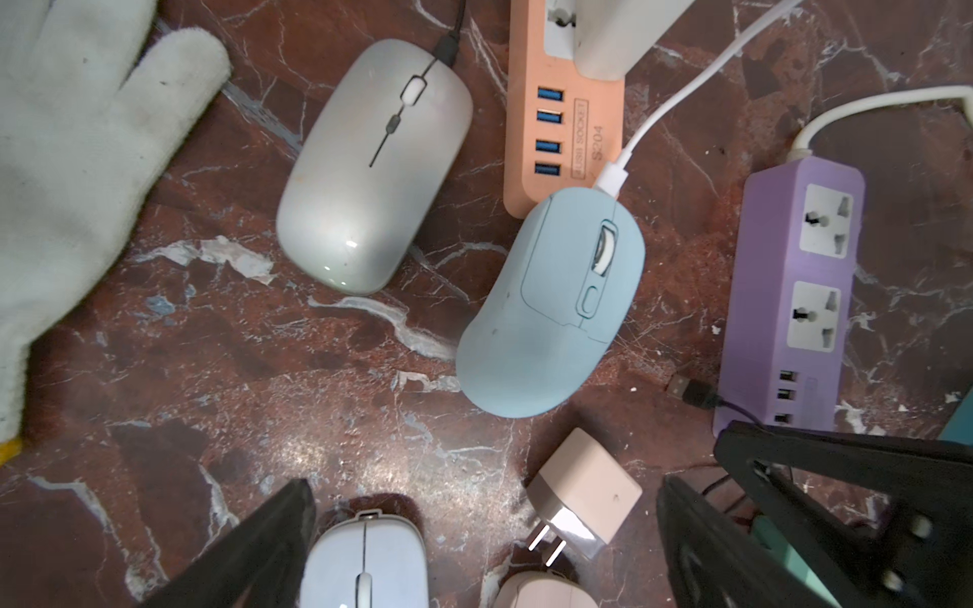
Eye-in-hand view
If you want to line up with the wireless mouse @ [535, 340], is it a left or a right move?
Right, I think.

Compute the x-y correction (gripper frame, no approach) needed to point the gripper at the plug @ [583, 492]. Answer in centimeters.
The gripper should go 4.8 centimeters right and 6.5 centimeters down.

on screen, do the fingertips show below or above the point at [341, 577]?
In the photo, the fingertips are above the point at [341, 577].

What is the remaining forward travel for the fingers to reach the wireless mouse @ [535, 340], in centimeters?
It's 5.3 centimeters.

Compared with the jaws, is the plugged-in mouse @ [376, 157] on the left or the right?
Hmm, left.

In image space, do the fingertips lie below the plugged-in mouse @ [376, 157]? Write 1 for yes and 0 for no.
1.

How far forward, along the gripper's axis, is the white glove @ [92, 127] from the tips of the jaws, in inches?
Estimated 3.6 inches.

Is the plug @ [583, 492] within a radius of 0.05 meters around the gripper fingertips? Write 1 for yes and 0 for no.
0

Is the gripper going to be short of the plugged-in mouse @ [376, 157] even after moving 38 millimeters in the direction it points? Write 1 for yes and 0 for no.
1

